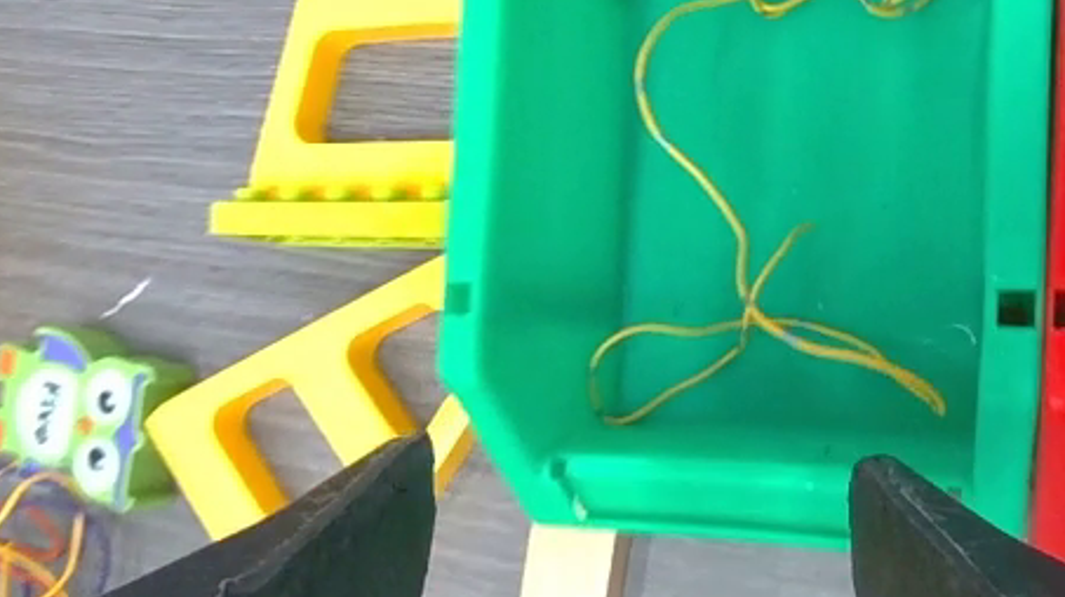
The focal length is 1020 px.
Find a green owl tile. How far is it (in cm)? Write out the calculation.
Location: (81, 386)
Endpoints: (63, 470), (118, 342)
Size in pixels = sqrt((118 - 63)**2 + (470 - 342)**2) = 139 px
Real size ~ 4.5 cm
Distance from the camera = focal length * real size / size in pixels = 1020 * 4.5 / 139 = 33.0 cm
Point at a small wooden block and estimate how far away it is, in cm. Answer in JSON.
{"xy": [579, 560], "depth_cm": 27.9}
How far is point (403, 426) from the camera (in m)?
0.300
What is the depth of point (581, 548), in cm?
27.9
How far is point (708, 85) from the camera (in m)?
0.278
